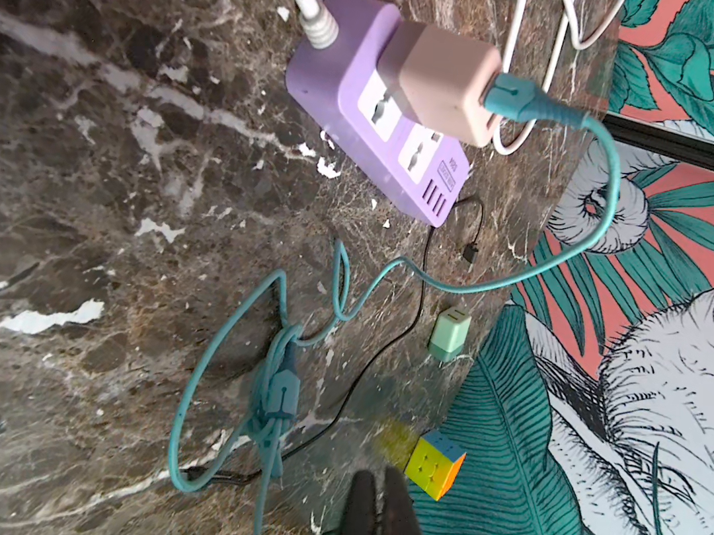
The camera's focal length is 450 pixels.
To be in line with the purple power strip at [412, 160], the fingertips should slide 1.9 centimeters right.
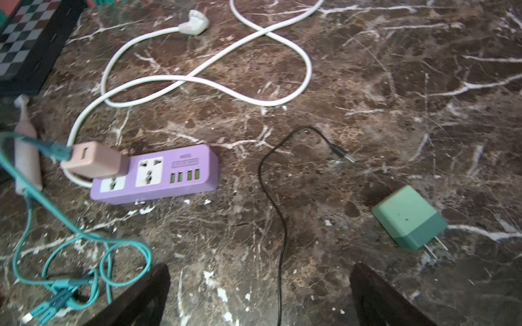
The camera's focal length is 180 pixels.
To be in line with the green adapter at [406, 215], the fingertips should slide 14.1 centimeters right.
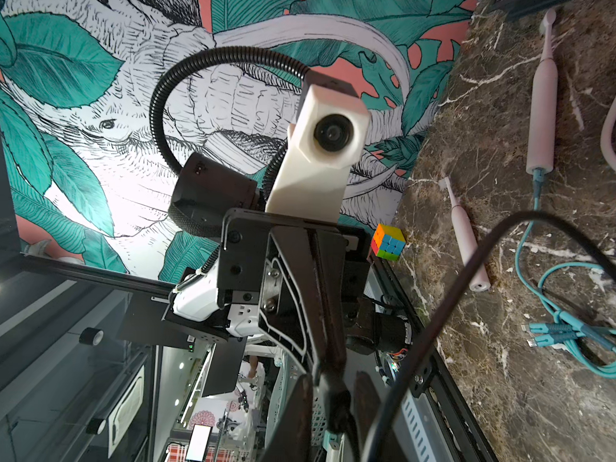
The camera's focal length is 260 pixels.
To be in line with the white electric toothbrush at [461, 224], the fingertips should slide 19.7 centimeters right.
